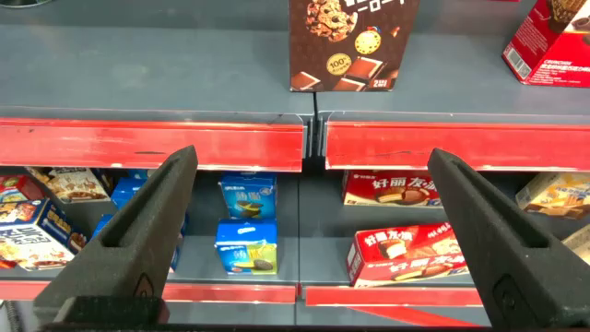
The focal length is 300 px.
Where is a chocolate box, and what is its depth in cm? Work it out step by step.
Position in the image: (348, 32)
Endpoints: (290, 45), (405, 45)
Apparent size = 405 − 290 = 115 px
Real size ≈ 8.8 cm
Depth = focal length × real size ÷ apparent size = 300 × 8.8 ÷ 115 = 23.0 cm
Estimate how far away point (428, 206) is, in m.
0.659
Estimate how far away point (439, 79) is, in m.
0.279
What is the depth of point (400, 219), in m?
0.641
